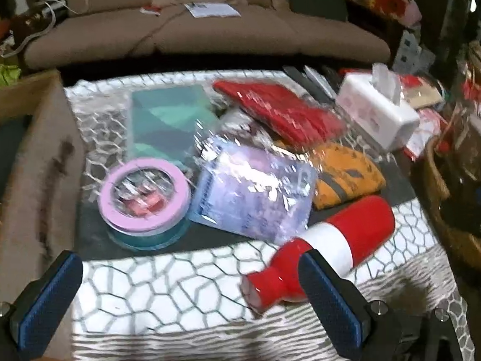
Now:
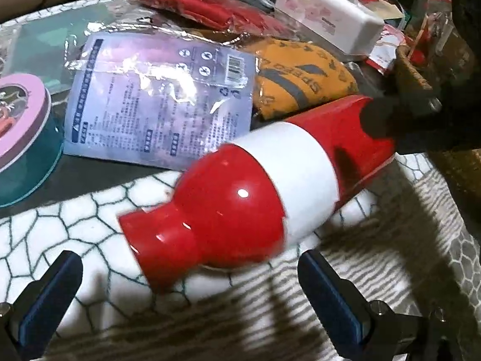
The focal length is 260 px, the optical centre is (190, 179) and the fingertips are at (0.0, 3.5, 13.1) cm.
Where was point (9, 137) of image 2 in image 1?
[167, 211]
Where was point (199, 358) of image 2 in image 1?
[263, 346]
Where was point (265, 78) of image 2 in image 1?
[321, 180]
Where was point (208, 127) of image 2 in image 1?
[284, 217]
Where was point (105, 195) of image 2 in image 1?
[219, 251]
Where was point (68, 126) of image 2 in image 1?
[195, 203]
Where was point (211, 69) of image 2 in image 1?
[290, 179]
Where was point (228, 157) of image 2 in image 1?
[299, 244]
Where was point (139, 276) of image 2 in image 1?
[237, 299]
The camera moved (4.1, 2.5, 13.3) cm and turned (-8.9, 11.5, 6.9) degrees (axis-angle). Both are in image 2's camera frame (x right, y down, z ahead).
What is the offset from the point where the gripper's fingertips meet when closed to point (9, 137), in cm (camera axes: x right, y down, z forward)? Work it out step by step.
In image 1: (167, 211)
Lens distortion: too large to triangulate
Depth ~ 14.1 cm
Right of the camera ~ -12.0 cm
Down from the camera ~ -2.8 cm
Offset = (right, down, depth) - fingertips = (-12.0, -2.8, 14.1) - (0.0, 3.5, 13.1) = (-12.0, -6.3, 1.0) cm
Would closing now pinch that exact spot? no
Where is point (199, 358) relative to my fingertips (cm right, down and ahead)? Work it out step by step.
In image 1: (263, 346)
Lens distortion: too large to triangulate
Depth ~ 12.5 cm
Right of the camera ~ 0.6 cm
Down from the camera ~ 10.4 cm
Offset = (right, down, depth) - fingertips = (0.6, 10.4, 12.5) - (0.0, 3.5, 13.1) = (0.6, 6.9, -0.6) cm
Would closing now pinch that exact spot? no
